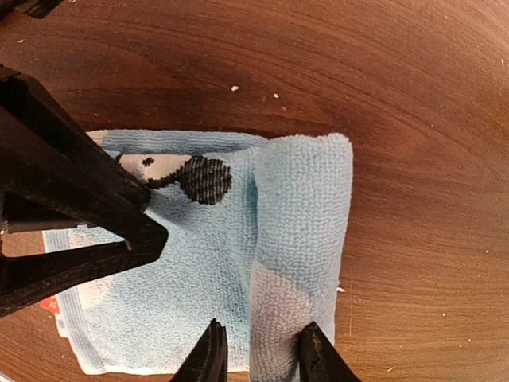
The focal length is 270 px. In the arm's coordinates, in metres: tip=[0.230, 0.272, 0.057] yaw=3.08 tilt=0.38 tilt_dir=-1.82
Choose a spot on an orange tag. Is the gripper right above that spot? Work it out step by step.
Orange tag: pixel (50, 304)
Spot straight below the gripper: (262, 333)
Offset right in the picture ~ -0.128 m
Offset up in the picture ~ -0.015 m (measured in the arm's xy plane; from this camera angle, the point appears above the landing spot)
Picture right, in the arm's axes = (cos(yaw), sin(yaw)) = (cos(3.08), sin(3.08)) = (-0.998, 0.062)
Picture up, in the arm's axes = (-sin(yaw), cos(yaw)) = (-0.062, -0.998)
Move = offset right * picture right + offset up * picture up = -0.128 * (-0.998, 0.062) + (-0.015) * (-0.062, -0.998) = (0.129, 0.007) m
Goal = tip + move = (0.230, 0.272) + (0.129, 0.007) = (0.359, 0.279) m
Distance to move = sqrt(0.129**2 + 0.007**2) = 0.129 m
Lined up (within 0.02 m)? 0.129 >= 0.02, so no
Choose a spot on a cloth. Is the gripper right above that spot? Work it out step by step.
Cloth: pixel (144, 324)
Spot straight below the gripper: (262, 333)
Offset right in the picture ~ -0.061 m
Offset up in the picture ~ -0.018 m (measured in the arm's xy plane; from this camera angle, the point appears above the landing spot)
Picture right, in the arm's axes = (cos(yaw), sin(yaw)) = (cos(3.08), sin(3.08)) = (-0.998, 0.062)
Picture up, in the arm's axes = (-sin(yaw), cos(yaw)) = (-0.062, -0.998)
Move = offset right * picture right + offset up * picture up = -0.061 * (-0.998, 0.062) + (-0.018) * (-0.062, -0.998) = (0.062, 0.014) m
Goal = tip + move = (0.230, 0.272) + (0.062, 0.014) = (0.292, 0.286) m
Distance to move = sqrt(0.062**2 + 0.014**2) = 0.064 m
Lined up (within 0.02 m)? 0.064 >= 0.02, so no
